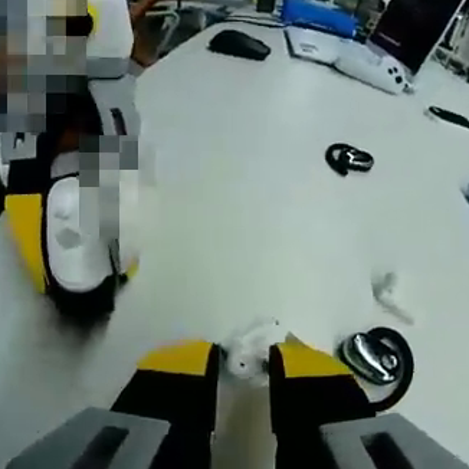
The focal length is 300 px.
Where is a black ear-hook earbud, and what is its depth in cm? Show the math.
Pixel: (344, 158)
Endpoints: (325, 152), (368, 169)
Apparent span = sqrt((368 - 325)^2 + (169 - 152)^2) = 46 px
Physical span ≈ 4.0 cm
Distance from the camera = focal length * physical span / apparent span = 300 * 4.0 / 46 = 26.1 cm
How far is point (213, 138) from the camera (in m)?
0.247
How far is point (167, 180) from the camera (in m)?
0.198
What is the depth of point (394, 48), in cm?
58.2
